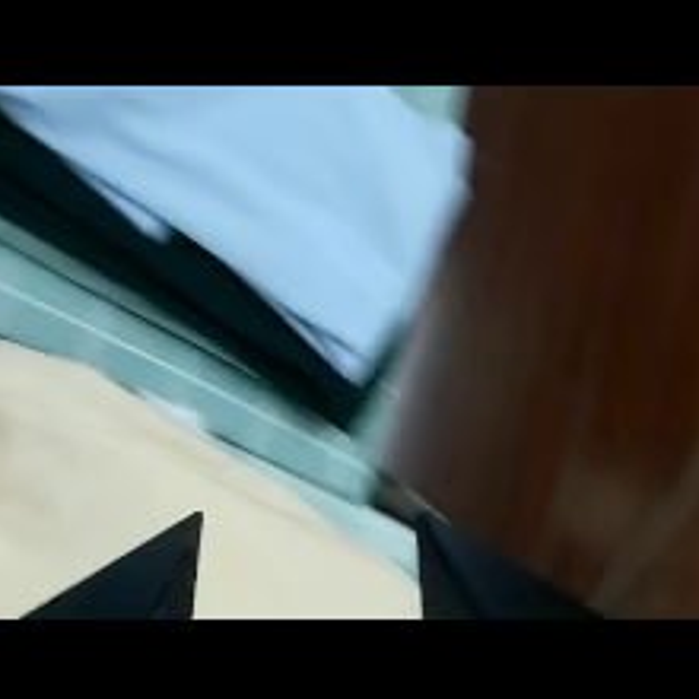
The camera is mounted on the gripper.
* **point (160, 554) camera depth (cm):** 16
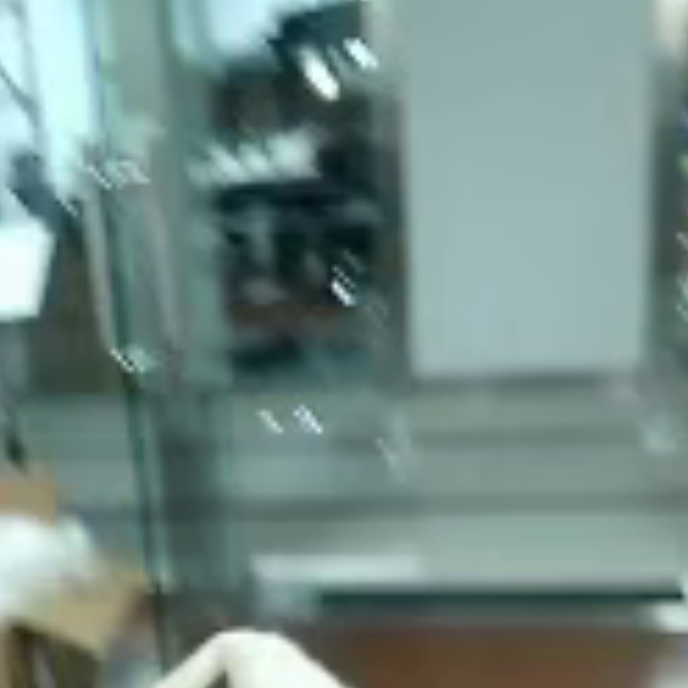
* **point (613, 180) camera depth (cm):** 277
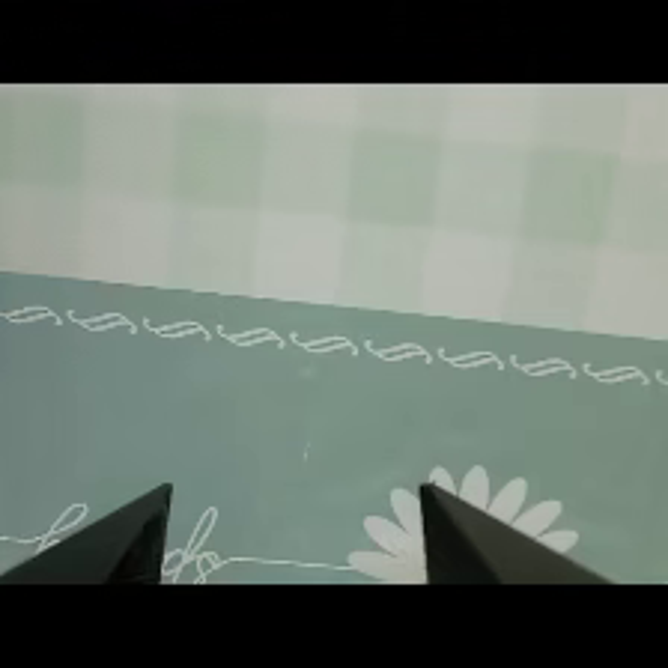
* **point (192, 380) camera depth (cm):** 34
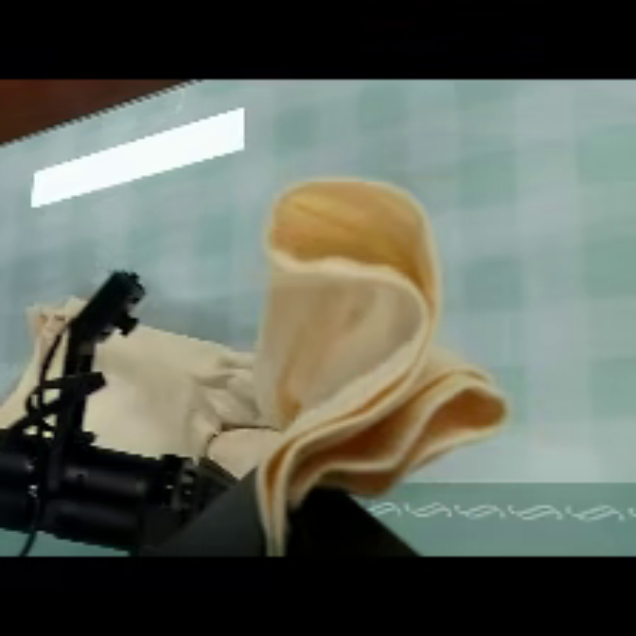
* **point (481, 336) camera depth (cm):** 45
